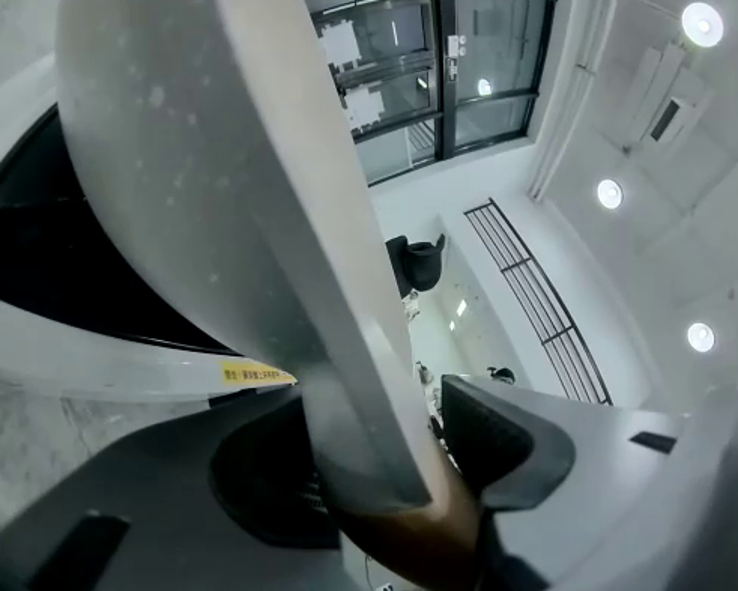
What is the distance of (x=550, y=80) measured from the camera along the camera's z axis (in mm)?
1902

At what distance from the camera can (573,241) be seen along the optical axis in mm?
3532

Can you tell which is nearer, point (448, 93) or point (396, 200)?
point (448, 93)

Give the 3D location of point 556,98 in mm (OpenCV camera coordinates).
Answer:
(2952, -3107, 2090)

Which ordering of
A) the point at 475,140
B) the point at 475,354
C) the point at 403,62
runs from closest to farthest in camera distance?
the point at 403,62
the point at 475,140
the point at 475,354

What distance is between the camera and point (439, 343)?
577.4 cm

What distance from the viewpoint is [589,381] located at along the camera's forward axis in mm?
2768

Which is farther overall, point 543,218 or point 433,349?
point 433,349

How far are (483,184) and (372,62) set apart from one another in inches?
117.42

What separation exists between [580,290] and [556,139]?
2.88 m

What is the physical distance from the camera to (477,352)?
5187 millimetres

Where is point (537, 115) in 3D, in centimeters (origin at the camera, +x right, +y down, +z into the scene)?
(288.4, -310.6, 257.2)

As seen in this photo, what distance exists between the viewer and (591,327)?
300.5 cm

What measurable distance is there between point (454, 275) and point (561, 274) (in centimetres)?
224.3

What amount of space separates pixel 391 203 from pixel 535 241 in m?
2.99

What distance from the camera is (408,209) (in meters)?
3.85

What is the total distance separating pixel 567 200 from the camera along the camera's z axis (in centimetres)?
342.0
